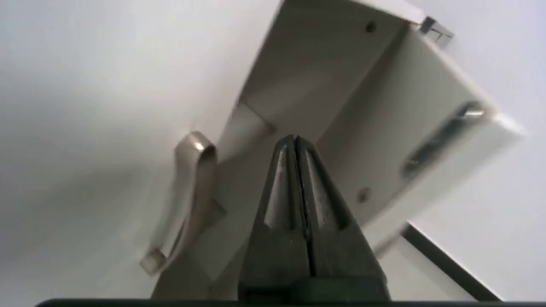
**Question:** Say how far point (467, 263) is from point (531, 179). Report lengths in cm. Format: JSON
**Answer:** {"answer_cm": 31.5}

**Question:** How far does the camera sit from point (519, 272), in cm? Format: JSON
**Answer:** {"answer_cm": 81.2}

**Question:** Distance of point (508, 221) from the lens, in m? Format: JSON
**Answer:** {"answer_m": 0.774}

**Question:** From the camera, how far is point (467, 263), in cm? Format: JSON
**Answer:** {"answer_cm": 84.5}

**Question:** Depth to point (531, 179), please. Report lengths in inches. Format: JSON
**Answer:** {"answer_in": 27.6}

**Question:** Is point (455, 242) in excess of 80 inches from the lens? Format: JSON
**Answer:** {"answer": false}

